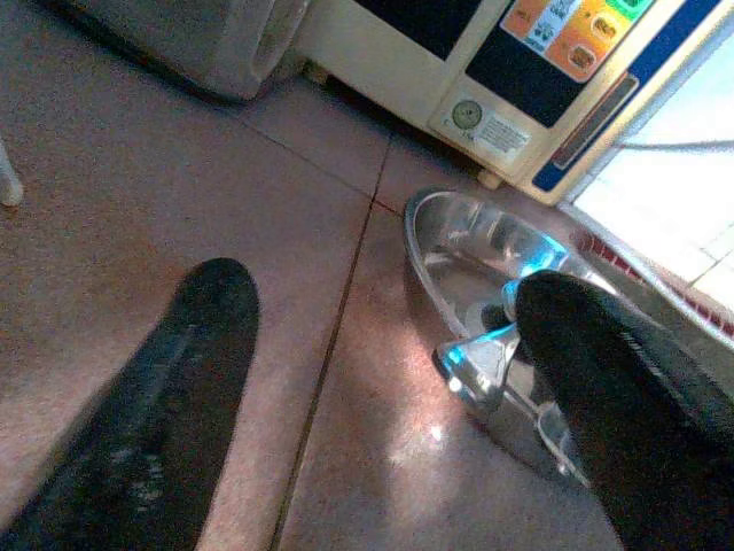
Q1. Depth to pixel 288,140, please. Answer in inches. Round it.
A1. 9 inches

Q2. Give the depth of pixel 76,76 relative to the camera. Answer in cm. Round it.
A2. 18 centimeters

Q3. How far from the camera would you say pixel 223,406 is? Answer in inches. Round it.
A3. 3 inches

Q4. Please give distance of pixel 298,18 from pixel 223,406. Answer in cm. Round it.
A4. 20 centimeters

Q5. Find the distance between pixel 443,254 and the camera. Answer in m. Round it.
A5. 0.22 meters

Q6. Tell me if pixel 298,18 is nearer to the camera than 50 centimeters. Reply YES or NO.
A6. YES

